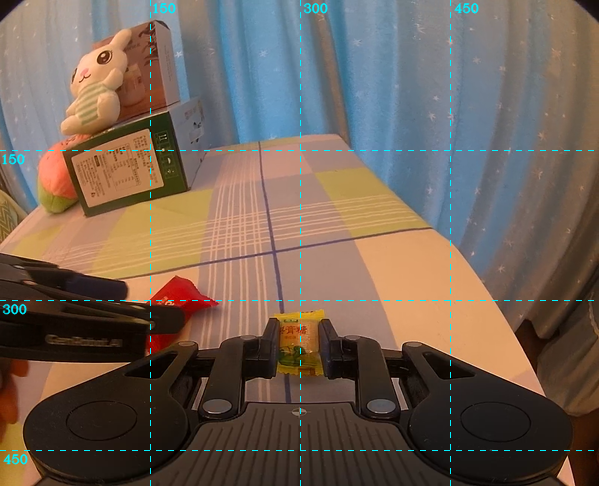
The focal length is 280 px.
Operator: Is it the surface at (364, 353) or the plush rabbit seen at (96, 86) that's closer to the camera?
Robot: surface at (364, 353)
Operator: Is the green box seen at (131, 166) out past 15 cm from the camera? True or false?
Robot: true
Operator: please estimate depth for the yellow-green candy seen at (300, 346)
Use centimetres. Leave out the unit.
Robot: 13.5
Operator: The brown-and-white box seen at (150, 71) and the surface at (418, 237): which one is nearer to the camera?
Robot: surface at (418, 237)
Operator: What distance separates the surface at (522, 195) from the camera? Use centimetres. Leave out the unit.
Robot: 62.3
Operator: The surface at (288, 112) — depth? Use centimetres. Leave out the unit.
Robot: 63.7
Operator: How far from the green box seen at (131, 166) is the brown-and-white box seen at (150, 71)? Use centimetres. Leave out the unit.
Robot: 20.1
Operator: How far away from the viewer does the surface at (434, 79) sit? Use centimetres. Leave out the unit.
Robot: 47.1
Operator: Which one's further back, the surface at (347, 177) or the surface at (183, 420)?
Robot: surface at (347, 177)
